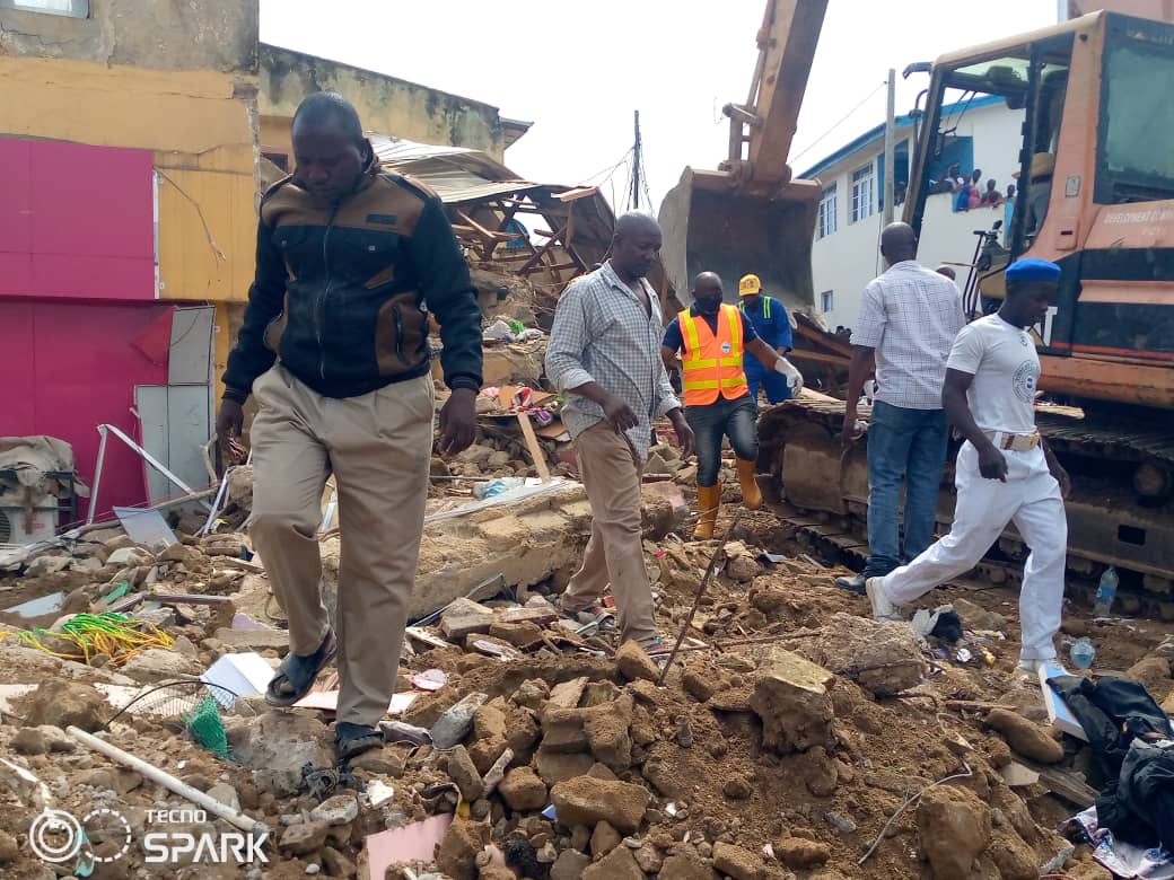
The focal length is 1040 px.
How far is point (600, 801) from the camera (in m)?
3.020
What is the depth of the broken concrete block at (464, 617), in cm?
479.3
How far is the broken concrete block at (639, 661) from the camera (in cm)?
377.5
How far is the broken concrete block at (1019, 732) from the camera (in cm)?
381.1
